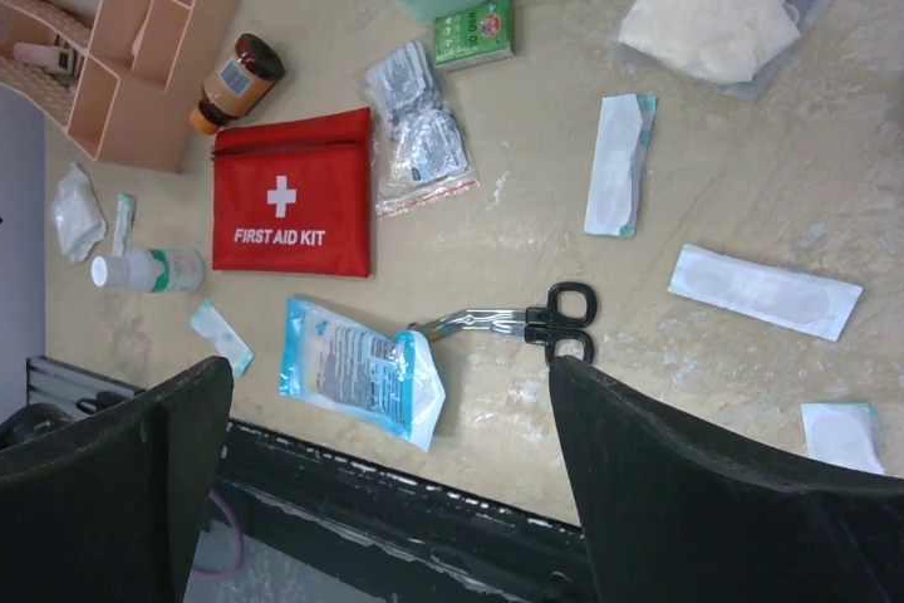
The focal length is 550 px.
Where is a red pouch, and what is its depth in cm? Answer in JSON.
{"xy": [294, 163], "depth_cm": 47.5}
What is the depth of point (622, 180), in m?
0.345
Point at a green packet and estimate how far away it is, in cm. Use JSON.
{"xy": [472, 32], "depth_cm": 37.6}
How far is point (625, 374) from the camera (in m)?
0.354
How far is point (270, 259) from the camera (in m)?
0.497
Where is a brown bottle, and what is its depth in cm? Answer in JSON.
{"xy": [239, 82], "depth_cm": 47.5}
